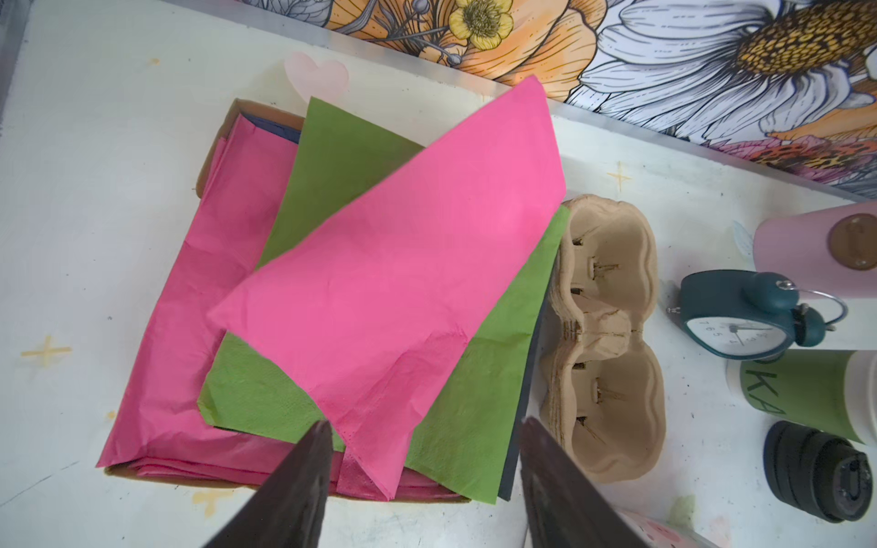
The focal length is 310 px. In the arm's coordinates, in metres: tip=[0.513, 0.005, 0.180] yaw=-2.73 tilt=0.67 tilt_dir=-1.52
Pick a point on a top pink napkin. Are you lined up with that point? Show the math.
Top pink napkin: pixel (412, 246)
Where the gripper would land if lowered vertically: (370, 364)
Gap right in the picture ≈ 0.010 m
Gap up in the picture ≈ 0.070 m
Picture right, in the arm's axes = (cos(yaw), sin(yaw)) = (cos(-2.73), sin(-2.73)) = (-0.916, -0.400)
Picture up, in the arm's axes = (-sin(yaw), cos(yaw)) = (0.400, -0.916)
Move = gap right × picture right + gap up × picture up = 0.010 × (-0.916, -0.400) + 0.070 × (0.400, -0.916) = (0.019, -0.068) m
New position = tip + move = (0.513, 0.005) + (0.019, -0.068) = (0.532, -0.063) m
Distance to move = √(0.019² + (-0.068)²) = 0.071 m
Lined up (within 0.02 m)? 0.071 ≥ 0.02, so no
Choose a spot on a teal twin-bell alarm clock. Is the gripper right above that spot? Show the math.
Teal twin-bell alarm clock: pixel (741, 313)
Where the gripper would land if lowered vertically: (370, 364)
Gap right in the picture ≈ 0.340 m
Gap up in the picture ≈ 0.036 m
Picture right, in the arm's axes = (cos(yaw), sin(yaw)) = (cos(-2.73), sin(-2.73)) = (-0.916, -0.400)
Picture up, in the arm's axes = (-sin(yaw), cos(yaw)) = (0.400, -0.916)
Move = gap right × picture right + gap up × picture up = 0.340 × (-0.916, -0.400) + 0.036 × (0.400, -0.916) = (-0.297, -0.169) m
New position = tip + move = (0.513, 0.005) + (-0.297, -0.169) = (0.216, -0.164) m
Distance to move = √((-0.297)² + (-0.169)²) = 0.342 m
Lined up (within 0.02 m)? 0.342 ≥ 0.02, so no
